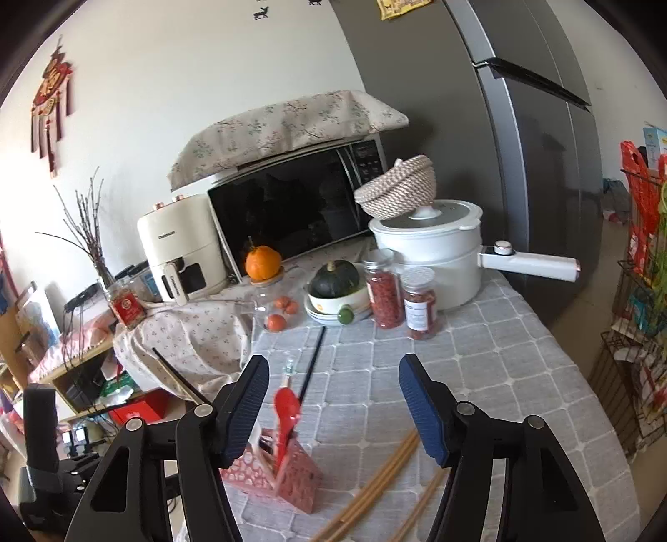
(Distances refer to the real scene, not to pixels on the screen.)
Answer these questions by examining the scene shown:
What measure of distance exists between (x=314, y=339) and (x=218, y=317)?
28.6 centimetres

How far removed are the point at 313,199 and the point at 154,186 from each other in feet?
2.033

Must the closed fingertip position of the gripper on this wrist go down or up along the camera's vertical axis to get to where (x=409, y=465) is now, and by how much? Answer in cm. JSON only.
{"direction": "down", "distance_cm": 16.8}

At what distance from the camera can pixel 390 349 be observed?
1.429 ft

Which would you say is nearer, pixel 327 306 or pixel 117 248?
pixel 327 306

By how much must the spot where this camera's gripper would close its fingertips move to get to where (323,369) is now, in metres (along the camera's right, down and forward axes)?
(-0.022, 0.097, 0.309)

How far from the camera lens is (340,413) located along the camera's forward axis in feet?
1.137

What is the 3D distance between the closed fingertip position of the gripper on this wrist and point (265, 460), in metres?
0.191

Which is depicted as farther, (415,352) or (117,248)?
(117,248)

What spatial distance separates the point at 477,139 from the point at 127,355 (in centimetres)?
111.3

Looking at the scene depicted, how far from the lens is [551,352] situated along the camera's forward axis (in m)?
0.294

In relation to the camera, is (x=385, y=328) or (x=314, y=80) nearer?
(x=385, y=328)

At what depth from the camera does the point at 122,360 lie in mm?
571

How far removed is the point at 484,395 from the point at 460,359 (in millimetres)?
80

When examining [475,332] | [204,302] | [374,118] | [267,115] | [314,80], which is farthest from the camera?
[314,80]

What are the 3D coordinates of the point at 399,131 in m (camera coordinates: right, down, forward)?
(0.213, -0.537, 0.712)

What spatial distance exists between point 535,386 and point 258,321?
1.907 feet

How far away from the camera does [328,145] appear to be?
1.813ft

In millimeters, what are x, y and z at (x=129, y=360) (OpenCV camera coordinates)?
(-621, 203, 573)

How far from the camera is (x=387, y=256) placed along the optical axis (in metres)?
0.433

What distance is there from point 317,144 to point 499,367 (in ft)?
1.974

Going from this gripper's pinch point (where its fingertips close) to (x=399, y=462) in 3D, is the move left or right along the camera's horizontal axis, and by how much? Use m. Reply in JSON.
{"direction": "right", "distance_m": 0.076}

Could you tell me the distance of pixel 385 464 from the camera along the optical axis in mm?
255

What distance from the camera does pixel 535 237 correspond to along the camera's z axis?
0.457 metres

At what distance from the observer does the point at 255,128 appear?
1.542 ft

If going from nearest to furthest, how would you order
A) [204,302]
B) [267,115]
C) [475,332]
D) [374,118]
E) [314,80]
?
[475,332] < [267,115] < [374,118] < [204,302] < [314,80]

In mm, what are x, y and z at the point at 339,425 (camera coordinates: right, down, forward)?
(6, 186, 330)
